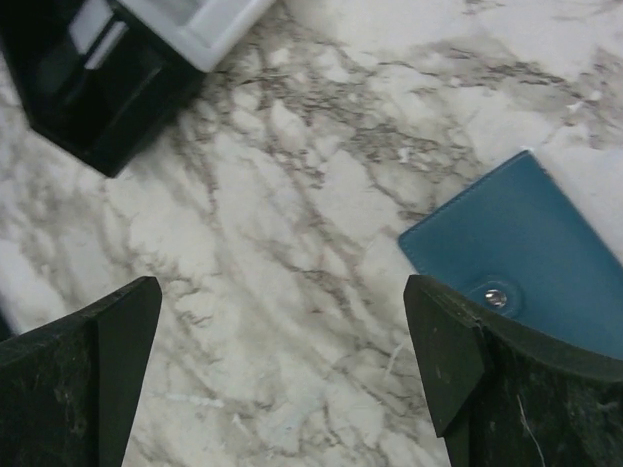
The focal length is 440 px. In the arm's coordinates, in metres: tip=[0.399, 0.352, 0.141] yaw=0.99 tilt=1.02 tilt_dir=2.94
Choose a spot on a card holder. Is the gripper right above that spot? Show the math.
Card holder: at (507, 244)
Going straight down, the gripper lands at: (396, 266)
Offset right in the picture ≈ 0.061 m
Offset up in the picture ≈ 0.013 m
Picture right, in the arm's axes = (cos(yaw), sin(yaw)) = (cos(0.99), sin(0.99)) = (0.549, 0.836)
Picture up, in the arm's axes = (-sin(yaw), cos(yaw)) = (-0.836, 0.549)
Move = offset right × picture right + offset up × picture up = 0.061 × (0.549, 0.836) + 0.013 × (-0.836, 0.549) = (0.023, 0.058) m
Goal = tip + move = (0.399, 0.352) + (0.023, 0.058) = (0.422, 0.410) m
Length of the move = √(0.023² + 0.058²) = 0.062 m
Lined up (within 0.02 m)? 0.062 ≥ 0.02, so no
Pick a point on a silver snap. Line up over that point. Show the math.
Silver snap: at (495, 297)
Going straight down, the gripper lands at: (396, 266)
Offset right in the picture ≈ 0.056 m
Offset up in the picture ≈ -0.012 m
Picture right, in the arm's axes = (cos(yaw), sin(yaw)) = (cos(0.99), sin(0.99)) = (0.549, 0.836)
Picture up, in the arm's axes = (-sin(yaw), cos(yaw)) = (-0.836, 0.549)
Move = offset right × picture right + offset up × picture up = 0.056 × (0.549, 0.836) + (-0.012) × (-0.836, 0.549) = (0.041, 0.040) m
Goal = tip + move = (0.399, 0.352) + (0.041, 0.040) = (0.440, 0.392) m
Length of the move = √(0.041² + 0.040²) = 0.057 m
Lined up before the move (within 0.02 m)? 0.057 ≥ 0.02, so no
